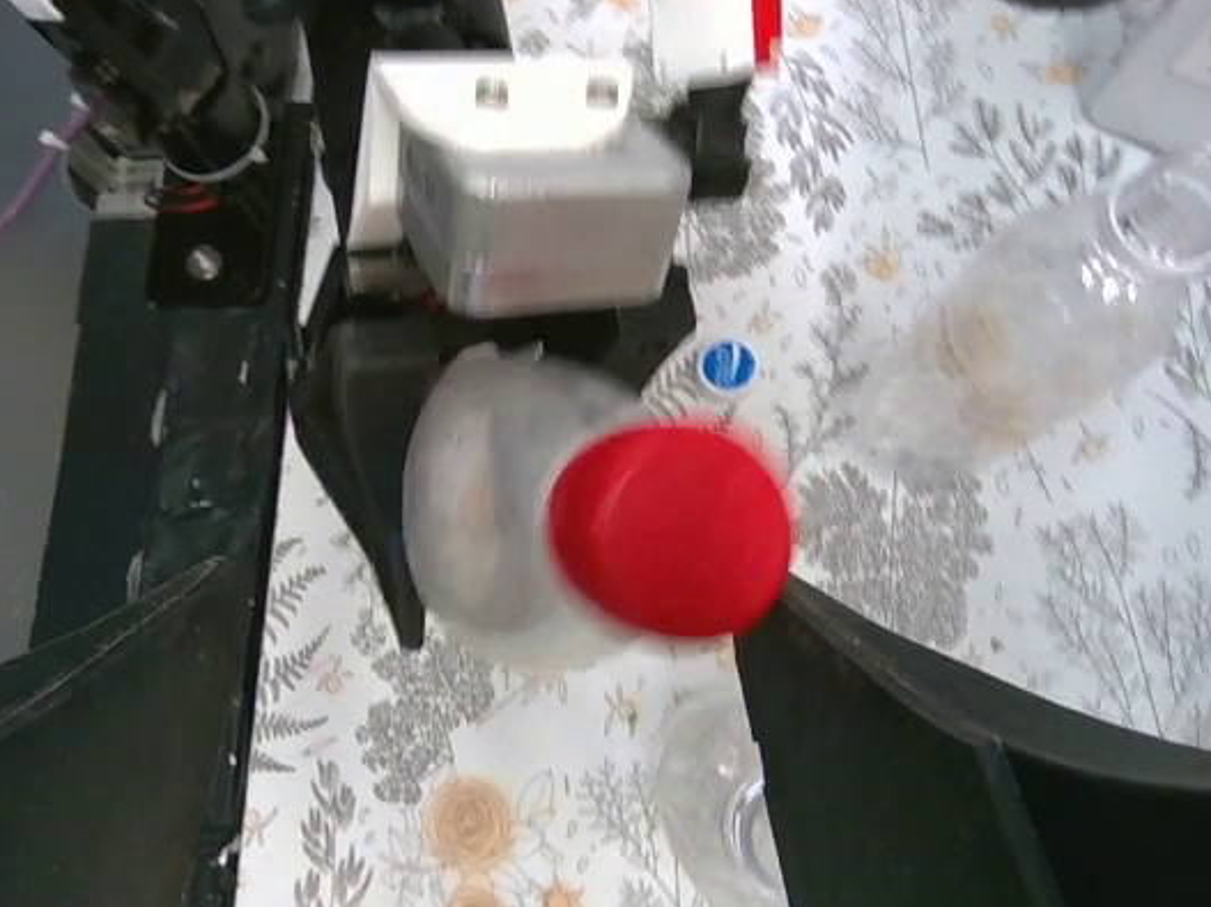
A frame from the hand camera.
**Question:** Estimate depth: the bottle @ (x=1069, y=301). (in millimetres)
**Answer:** 259 millimetres

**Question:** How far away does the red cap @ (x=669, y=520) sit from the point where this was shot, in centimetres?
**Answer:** 11.7 centimetres

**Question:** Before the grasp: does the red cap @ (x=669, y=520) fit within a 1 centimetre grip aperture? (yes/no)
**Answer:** no

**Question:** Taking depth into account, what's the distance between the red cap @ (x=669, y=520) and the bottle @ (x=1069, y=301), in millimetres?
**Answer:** 209 millimetres

